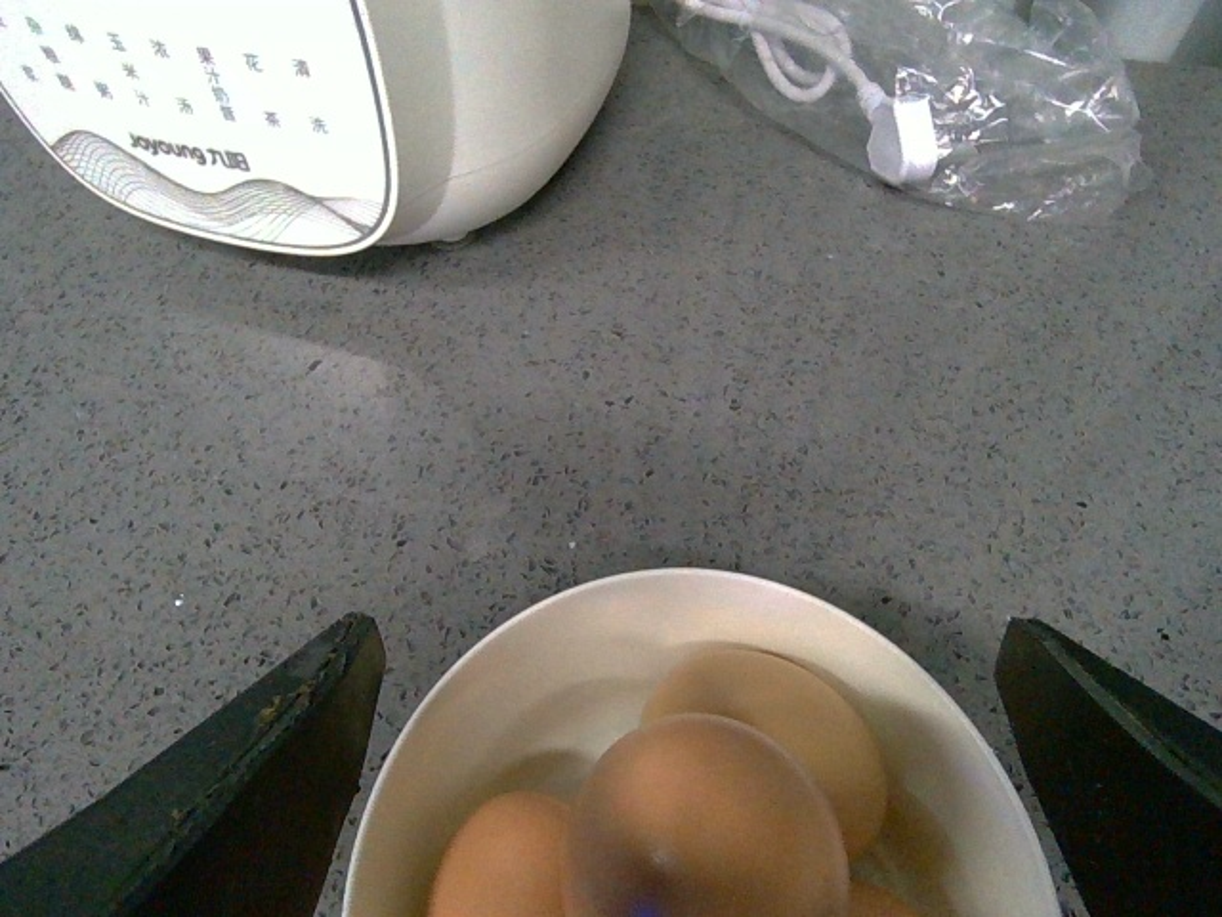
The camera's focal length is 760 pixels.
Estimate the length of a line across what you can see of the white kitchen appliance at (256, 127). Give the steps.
Actual size ≈ 19.4 cm
Edge pixels: (29, 127), (587, 127)
Size in the image = 587 − 29 = 558 px
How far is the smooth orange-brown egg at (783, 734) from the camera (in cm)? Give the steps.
Actual size ≈ 4.6 cm
Edge pixels: (679, 666), (887, 802)
Size in the image = √((887 − 679)² + (802 − 666)²) = 249 px
Depth = focal length × actual size / size in the image = 760 × 4.6 / 249 = 14.0 cm
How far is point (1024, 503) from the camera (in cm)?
22.7
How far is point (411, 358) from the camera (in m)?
0.264
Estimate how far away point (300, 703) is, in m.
0.079
